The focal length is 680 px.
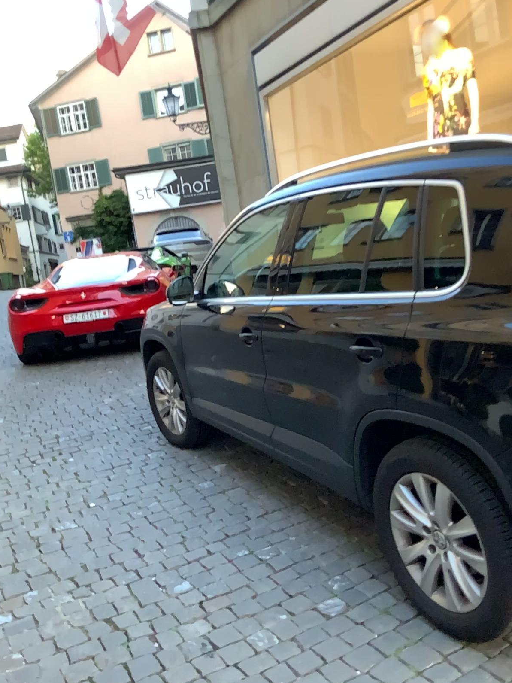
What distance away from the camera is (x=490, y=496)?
2008mm

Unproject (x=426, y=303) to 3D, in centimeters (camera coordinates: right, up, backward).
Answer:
(56, 13, -224)

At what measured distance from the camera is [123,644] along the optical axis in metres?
2.45

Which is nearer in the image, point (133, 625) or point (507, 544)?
point (507, 544)

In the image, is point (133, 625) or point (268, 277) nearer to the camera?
point (133, 625)

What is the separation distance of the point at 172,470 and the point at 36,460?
1.06 meters

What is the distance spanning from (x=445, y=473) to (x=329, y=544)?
1.06 m

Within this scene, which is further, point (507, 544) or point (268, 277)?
point (268, 277)

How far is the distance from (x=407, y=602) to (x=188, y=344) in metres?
1.94

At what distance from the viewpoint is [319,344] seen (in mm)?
2682

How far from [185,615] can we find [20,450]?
2650 millimetres

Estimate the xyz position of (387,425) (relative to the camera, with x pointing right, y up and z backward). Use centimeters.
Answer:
(50, -32, -260)

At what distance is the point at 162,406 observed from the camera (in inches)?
179

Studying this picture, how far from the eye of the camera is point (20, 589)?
9.58ft

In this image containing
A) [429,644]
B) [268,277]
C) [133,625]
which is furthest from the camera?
[268,277]

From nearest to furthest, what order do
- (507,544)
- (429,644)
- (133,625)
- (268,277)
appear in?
1. (507,544)
2. (429,644)
3. (133,625)
4. (268,277)

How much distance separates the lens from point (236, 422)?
358 cm

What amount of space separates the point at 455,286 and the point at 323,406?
81cm

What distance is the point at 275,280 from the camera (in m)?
3.07

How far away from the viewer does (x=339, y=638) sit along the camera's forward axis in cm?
237

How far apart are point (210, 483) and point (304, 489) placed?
1.86 feet

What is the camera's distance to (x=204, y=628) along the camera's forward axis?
2.50m

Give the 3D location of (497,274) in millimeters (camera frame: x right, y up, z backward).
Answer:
(722, 201, -2023)
